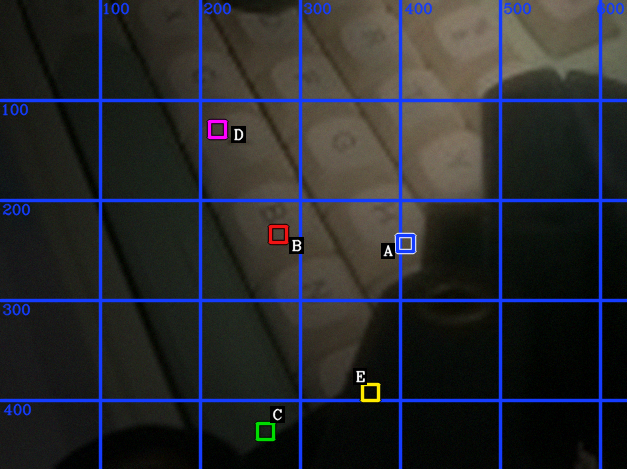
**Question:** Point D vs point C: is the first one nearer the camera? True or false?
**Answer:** false

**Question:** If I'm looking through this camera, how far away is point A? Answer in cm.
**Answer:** 18.3

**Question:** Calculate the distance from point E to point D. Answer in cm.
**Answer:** 13.8

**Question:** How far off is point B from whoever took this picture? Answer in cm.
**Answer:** 18.5

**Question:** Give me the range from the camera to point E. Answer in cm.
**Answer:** 6.6

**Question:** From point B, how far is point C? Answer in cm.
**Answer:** 3.7

